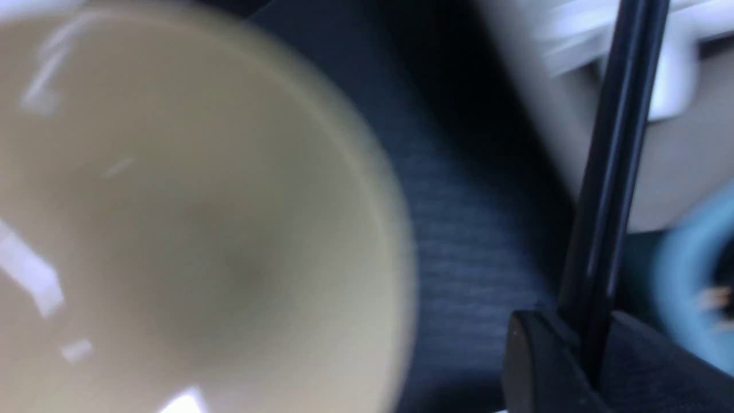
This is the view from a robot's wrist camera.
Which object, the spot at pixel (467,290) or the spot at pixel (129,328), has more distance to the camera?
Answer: spot at pixel (467,290)
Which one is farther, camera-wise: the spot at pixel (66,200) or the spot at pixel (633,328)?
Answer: spot at pixel (66,200)
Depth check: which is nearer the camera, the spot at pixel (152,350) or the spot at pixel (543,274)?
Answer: spot at pixel (152,350)
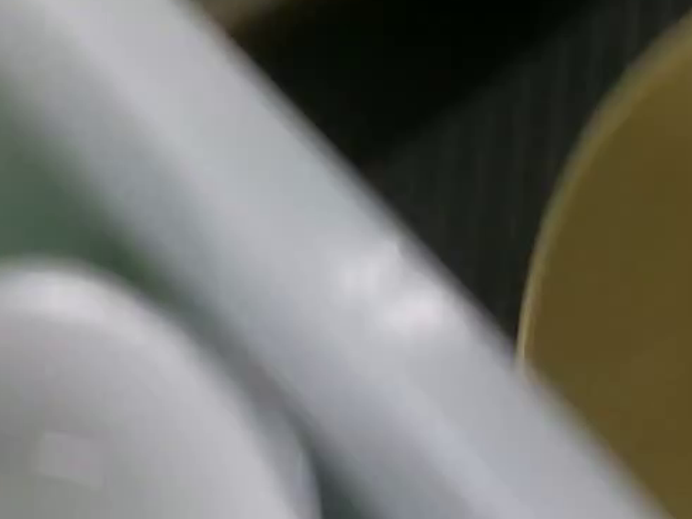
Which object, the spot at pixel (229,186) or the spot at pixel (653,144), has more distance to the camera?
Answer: spot at pixel (653,144)
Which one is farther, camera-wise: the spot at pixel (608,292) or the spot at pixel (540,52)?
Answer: spot at pixel (540,52)
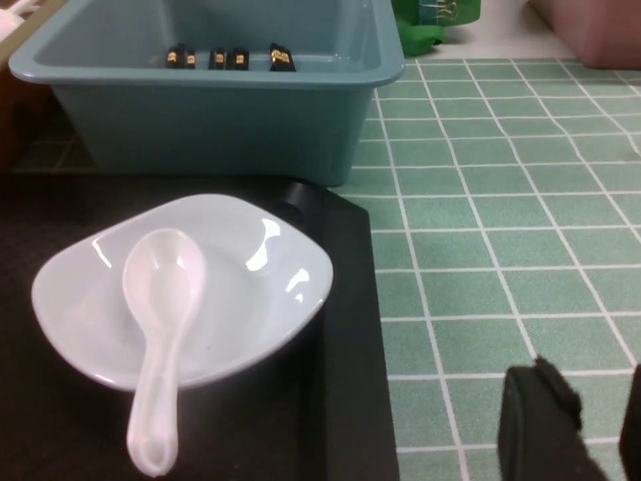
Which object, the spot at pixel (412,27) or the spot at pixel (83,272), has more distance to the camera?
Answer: spot at pixel (412,27)
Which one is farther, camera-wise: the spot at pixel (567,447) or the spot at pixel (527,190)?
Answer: spot at pixel (527,190)
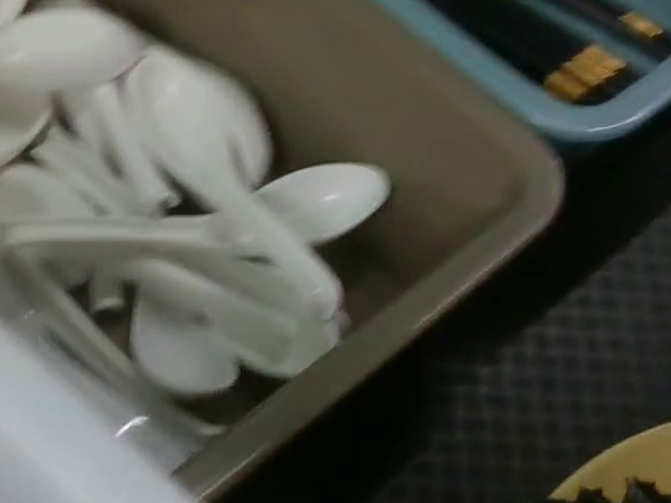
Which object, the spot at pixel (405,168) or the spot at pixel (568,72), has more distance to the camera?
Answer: spot at pixel (568,72)
